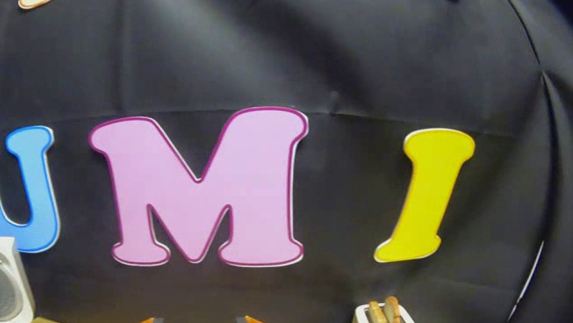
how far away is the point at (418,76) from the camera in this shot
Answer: 46.6 cm.
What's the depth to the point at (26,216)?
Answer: 40.4 cm.
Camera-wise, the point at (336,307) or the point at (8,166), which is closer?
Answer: The point at (8,166).
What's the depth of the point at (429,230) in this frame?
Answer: 53.1 cm.
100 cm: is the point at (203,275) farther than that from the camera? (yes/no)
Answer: No.
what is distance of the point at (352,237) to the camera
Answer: 51.9 cm.
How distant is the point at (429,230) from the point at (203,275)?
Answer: 47.0 cm.
